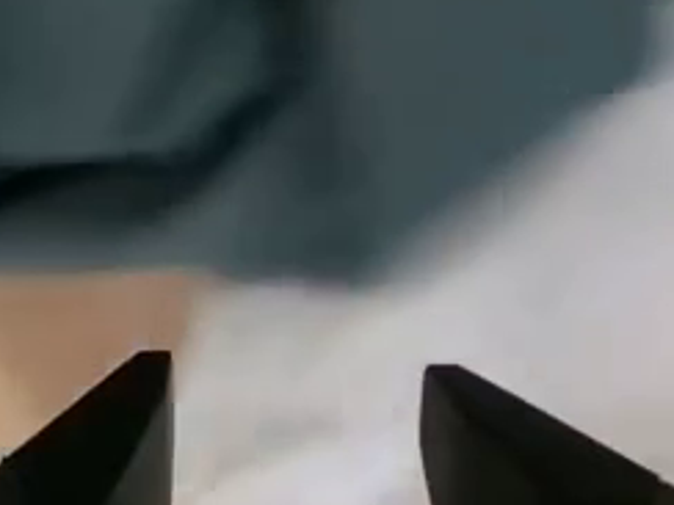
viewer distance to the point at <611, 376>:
16.6 cm
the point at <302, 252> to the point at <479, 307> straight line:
4.7 cm
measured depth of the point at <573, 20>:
10.7 cm
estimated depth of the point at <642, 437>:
16.9 cm
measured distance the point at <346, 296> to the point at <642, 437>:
5.9 cm
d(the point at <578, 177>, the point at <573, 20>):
5.2 cm
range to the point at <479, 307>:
16.3 cm
